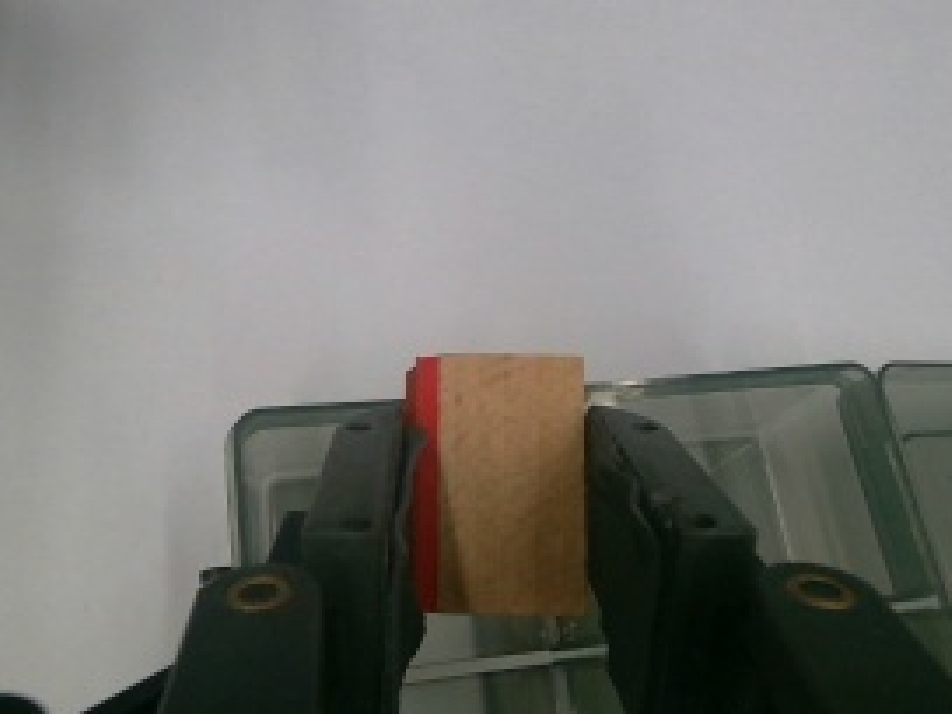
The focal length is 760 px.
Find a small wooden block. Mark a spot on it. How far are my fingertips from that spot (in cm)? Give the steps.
Where the fingertips would meet: pixel (493, 464), depth ≈ 11.2 cm
Small wooden block: pixel (491, 404), depth ≈ 8.8 cm
Ahead = object depth − fingertip depth = 8.8 − 11.2 = -2.4 cm
Right of the fingertips ≈ -0.2 cm
Down from the fingertips ≈ -0.8 cm
Distance = √(ahead² + right² + down²) = √((-2.4)² + (-0.2)² + (-0.8)²) = 2.5 cm
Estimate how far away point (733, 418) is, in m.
0.18
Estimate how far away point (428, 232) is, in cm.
20.3
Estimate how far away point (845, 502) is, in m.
0.19
